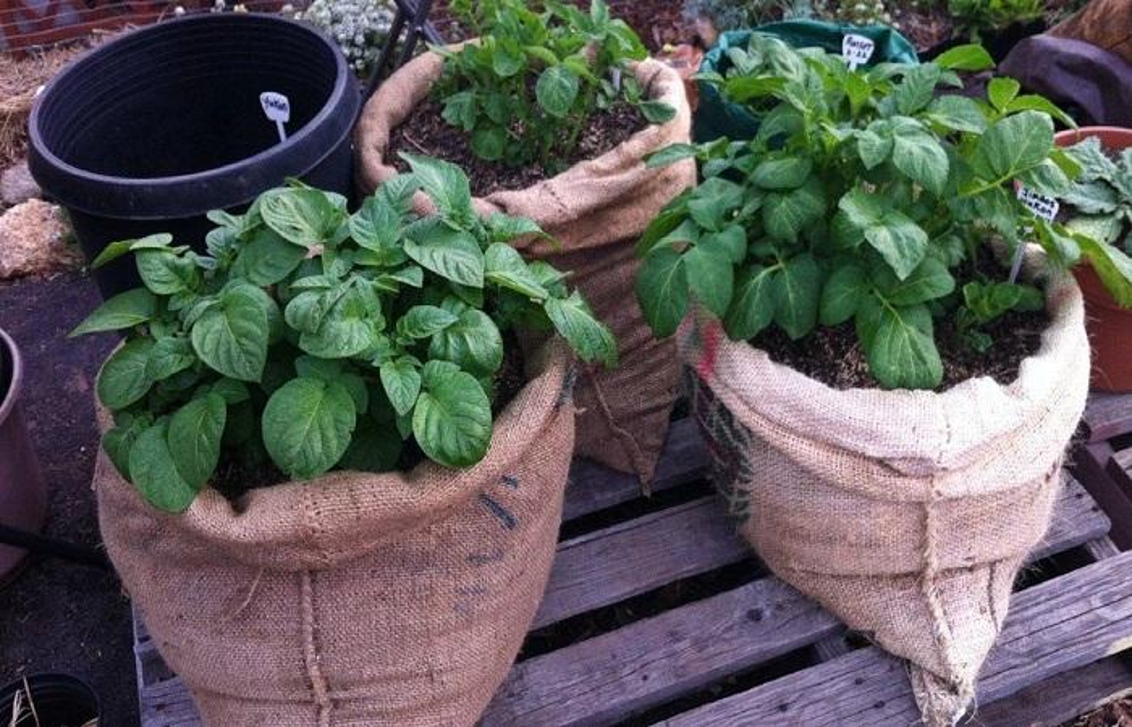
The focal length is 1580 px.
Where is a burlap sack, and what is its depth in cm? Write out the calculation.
Position in the image: (584, 251)
Endpoints: (432, 54), (662, 445)
Size in the image = sqrt((662 - 432)**2 + (445 - 54)**2) = 454 px
True size ~ 60.5 cm
Depth = focal length * true size / size in the image = 1580 * 60.5 / 454 = 210.6 cm
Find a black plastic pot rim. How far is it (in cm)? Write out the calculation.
Position in the image: (202, 175)
Endpoints: (50, 165), (351, 88)
Size in the image = sqrt((351 - 50)**2 + (165 - 88)**2) = 311 px
True size ~ 38.8 cm
Depth = focal length * true size / size in the image = 1580 * 38.8 / 311 = 197.1 cm
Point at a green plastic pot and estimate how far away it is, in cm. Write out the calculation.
Position in the image: (798, 37)
Endpoints: (696, 110), (887, 26)
Size in the image = sqrt((887 - 696)**2 + (110 - 26)**2) = 209 px
True size ~ 29.8 cm
Depth = focal length * true size / size in the image = 1580 * 29.8 / 209 = 225.3 cm
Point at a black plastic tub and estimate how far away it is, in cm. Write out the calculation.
Position in the image: (190, 126)
Endpoints: (38, 178), (351, 75)
Size in the image = sqrt((351 - 38)**2 + (178 - 75)**2) = 330 px
True size ~ 45.4 cm
Depth = focal length * true size / size in the image = 1580 * 45.4 / 330 = 217.4 cm
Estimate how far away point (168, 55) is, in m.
2.198
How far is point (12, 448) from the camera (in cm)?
220.4
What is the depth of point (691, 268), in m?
1.790
